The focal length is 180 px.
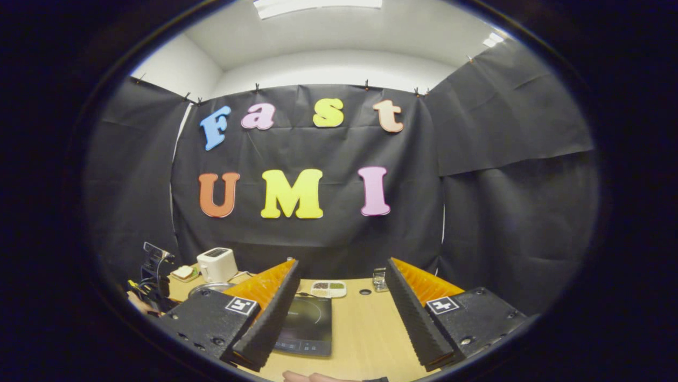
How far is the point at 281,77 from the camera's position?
3.659 feet

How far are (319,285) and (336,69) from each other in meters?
1.772

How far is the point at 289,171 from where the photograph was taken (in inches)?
39.26

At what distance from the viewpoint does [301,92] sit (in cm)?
106.7

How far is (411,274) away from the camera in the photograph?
0.366 ft

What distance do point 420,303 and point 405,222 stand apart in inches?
37.20

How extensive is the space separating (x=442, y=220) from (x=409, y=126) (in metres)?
0.716

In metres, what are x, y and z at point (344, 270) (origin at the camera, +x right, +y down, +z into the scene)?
(0.031, 0.527, 0.920)

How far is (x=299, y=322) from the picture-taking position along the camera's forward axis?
1.268ft

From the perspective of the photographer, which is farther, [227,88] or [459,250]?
[227,88]

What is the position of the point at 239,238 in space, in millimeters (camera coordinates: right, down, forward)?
(-592, 314, 878)

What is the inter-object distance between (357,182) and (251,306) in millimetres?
943

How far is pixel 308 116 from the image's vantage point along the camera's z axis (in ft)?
3.464

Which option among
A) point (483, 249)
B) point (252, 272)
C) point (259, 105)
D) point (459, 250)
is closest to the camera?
point (483, 249)

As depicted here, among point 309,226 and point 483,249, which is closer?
point 483,249

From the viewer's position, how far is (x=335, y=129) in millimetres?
1039

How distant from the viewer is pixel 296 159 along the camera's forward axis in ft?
3.322

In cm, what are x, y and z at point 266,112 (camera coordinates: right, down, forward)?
(-50.6, -62.2, 101.9)

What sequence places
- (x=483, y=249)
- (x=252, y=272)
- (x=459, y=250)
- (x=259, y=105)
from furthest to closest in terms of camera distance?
(x=259, y=105) > (x=252, y=272) > (x=459, y=250) > (x=483, y=249)

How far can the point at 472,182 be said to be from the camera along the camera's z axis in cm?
68.3

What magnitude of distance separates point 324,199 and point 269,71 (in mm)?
1426

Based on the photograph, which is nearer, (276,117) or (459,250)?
(459,250)

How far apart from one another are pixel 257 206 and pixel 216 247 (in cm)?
41.2
